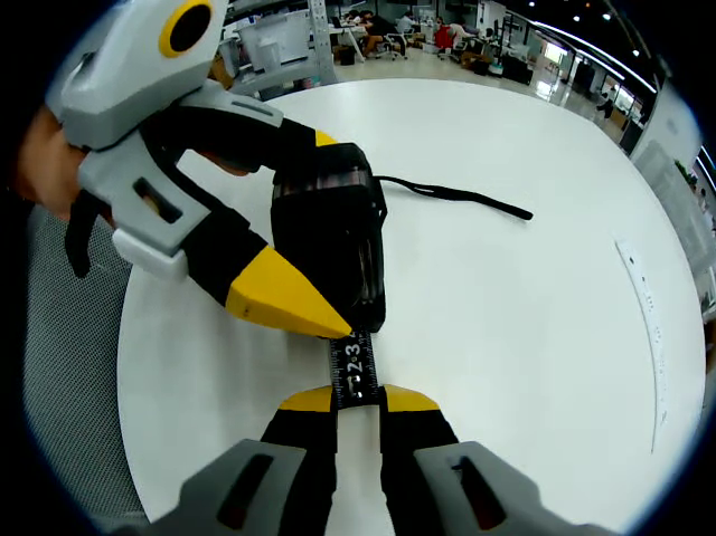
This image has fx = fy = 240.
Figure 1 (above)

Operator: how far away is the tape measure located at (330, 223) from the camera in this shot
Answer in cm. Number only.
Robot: 8.6
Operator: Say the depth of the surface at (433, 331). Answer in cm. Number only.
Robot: 13.6
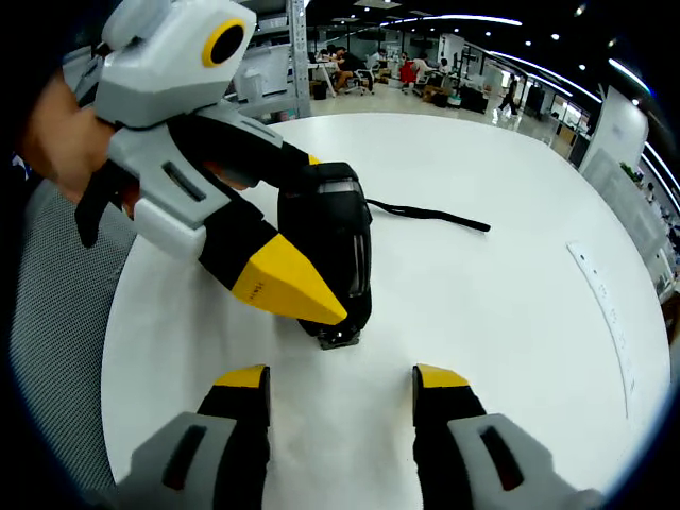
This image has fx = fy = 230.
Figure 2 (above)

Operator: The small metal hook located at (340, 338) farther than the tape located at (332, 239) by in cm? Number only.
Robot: 2.8
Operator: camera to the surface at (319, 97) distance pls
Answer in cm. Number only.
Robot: 293.5
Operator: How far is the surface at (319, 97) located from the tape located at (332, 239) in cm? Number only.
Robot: 393.2
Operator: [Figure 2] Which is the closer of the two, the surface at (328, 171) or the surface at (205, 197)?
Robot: surface at (205, 197)
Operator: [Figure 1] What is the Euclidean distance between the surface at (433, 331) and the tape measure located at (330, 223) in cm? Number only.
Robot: 9.2
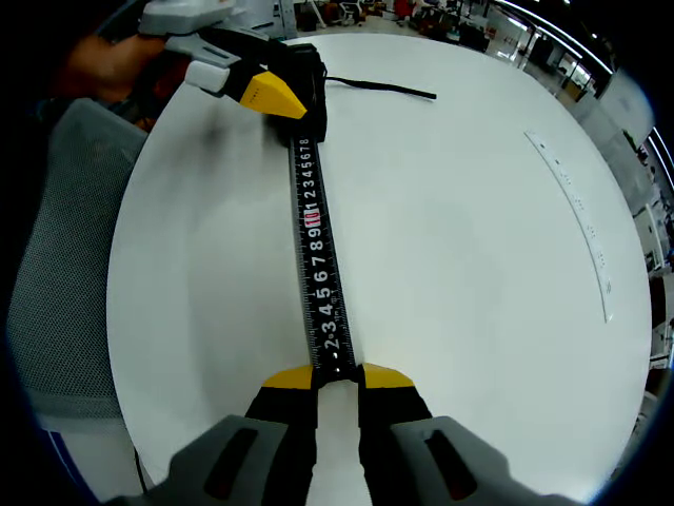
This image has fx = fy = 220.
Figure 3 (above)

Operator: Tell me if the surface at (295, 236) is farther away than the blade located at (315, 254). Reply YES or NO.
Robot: YES
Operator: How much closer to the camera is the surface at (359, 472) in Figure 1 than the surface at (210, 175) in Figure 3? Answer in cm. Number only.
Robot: 7.6
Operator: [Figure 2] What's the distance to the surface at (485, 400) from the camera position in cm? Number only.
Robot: 10.6
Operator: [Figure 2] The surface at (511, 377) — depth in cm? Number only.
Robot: 11.2
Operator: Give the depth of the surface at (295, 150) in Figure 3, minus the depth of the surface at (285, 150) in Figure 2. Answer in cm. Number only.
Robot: 2.6
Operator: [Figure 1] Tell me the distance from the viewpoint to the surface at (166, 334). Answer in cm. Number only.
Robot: 14.4
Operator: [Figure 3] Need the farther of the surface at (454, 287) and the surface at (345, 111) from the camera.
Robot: surface at (345, 111)
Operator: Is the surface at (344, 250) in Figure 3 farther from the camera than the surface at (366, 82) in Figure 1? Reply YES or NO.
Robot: NO
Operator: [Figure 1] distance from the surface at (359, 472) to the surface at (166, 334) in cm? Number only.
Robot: 18.1
